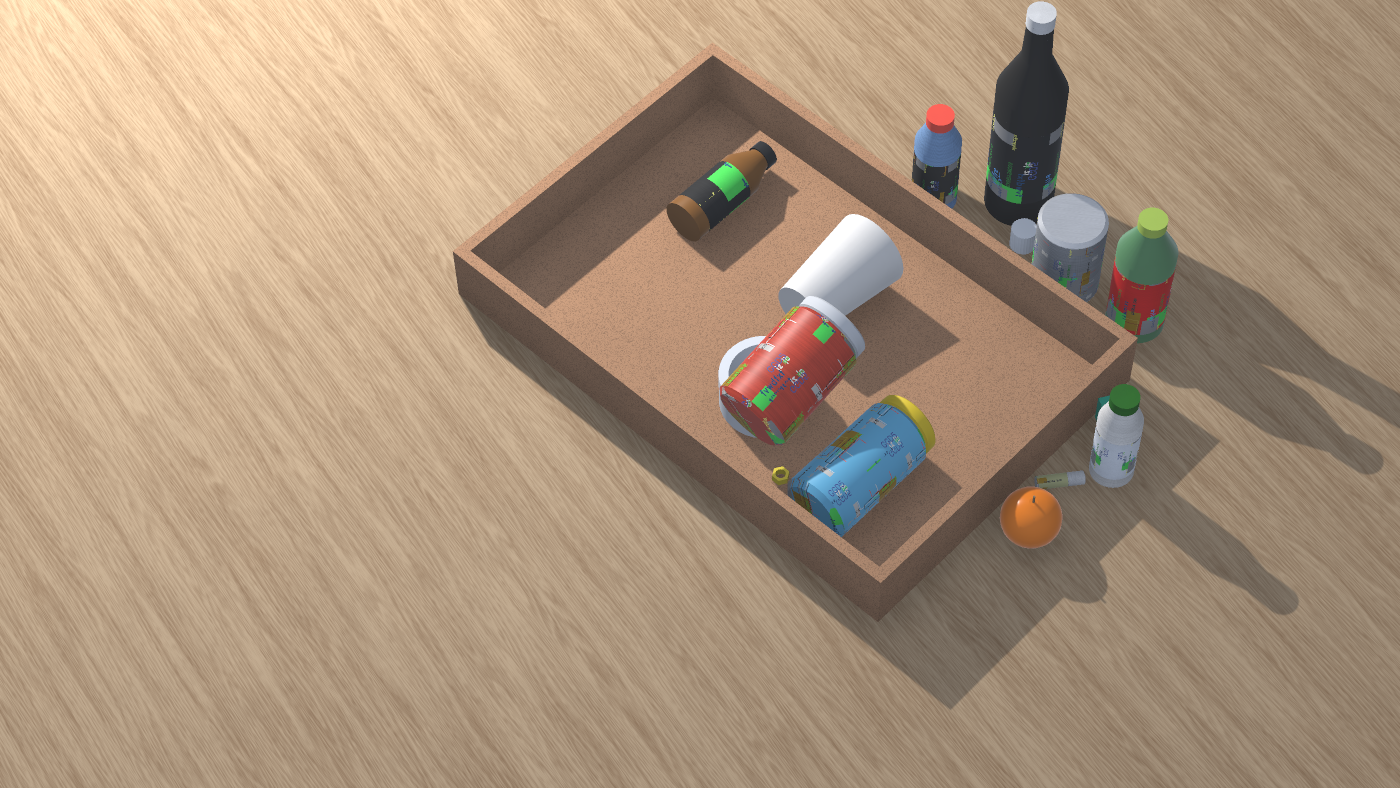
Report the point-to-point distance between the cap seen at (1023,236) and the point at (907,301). Around 15 cm
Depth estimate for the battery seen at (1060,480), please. Around 286 cm
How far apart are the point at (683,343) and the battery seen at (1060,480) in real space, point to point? Around 43 cm
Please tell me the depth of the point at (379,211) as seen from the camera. Around 309 cm
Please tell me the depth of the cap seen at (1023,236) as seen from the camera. Around 303 cm
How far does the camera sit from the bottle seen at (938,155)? Around 300 cm
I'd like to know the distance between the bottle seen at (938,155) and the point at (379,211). Around 62 cm
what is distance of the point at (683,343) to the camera Around 298 cm
